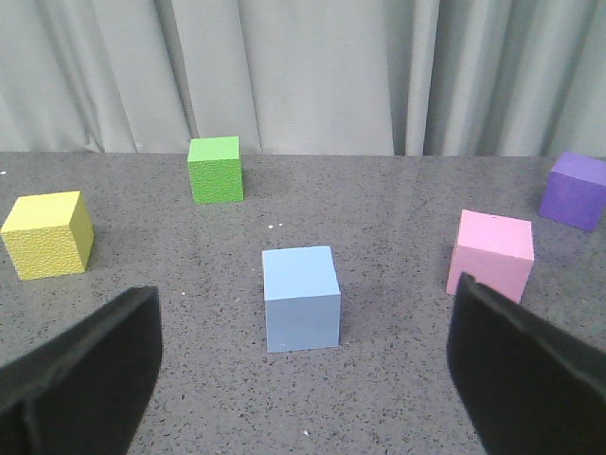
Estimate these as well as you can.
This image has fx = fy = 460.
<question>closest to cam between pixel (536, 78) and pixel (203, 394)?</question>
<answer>Pixel (203, 394).</answer>
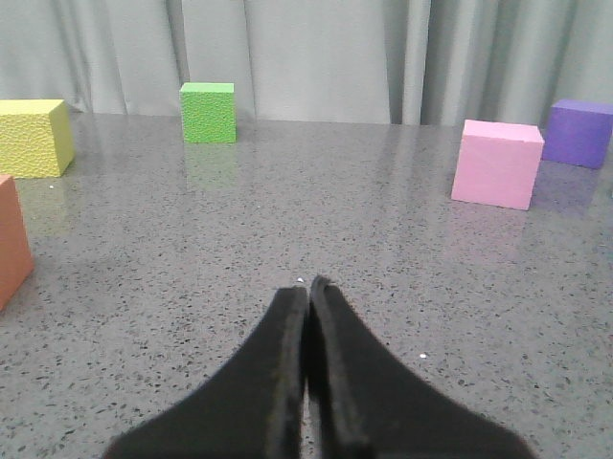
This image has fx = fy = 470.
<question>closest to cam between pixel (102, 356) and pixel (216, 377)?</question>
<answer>Pixel (216, 377).</answer>
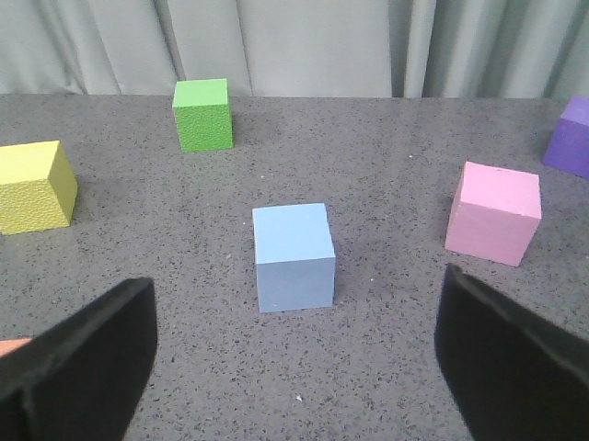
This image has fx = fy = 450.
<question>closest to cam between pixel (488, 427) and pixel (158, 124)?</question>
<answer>Pixel (488, 427).</answer>
